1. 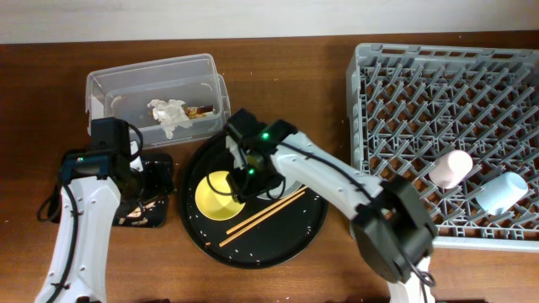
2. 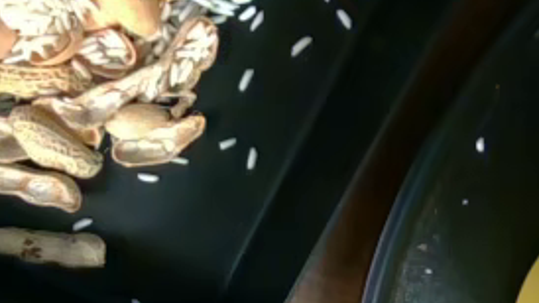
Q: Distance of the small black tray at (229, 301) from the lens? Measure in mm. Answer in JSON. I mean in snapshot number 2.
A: {"result_mm": 208}
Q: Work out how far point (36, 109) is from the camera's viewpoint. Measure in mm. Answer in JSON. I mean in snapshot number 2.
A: {"result_mm": 195}
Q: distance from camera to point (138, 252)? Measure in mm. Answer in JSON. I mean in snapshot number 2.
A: {"result_mm": 208}
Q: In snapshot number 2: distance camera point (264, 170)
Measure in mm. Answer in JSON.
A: {"result_mm": 204}
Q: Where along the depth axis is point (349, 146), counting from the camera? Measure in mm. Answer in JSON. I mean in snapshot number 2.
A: {"result_mm": 178}
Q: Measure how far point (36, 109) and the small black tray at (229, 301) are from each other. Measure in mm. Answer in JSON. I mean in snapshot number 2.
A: {"result_mm": 83}
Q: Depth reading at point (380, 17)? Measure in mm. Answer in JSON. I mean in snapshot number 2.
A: {"result_mm": 191}
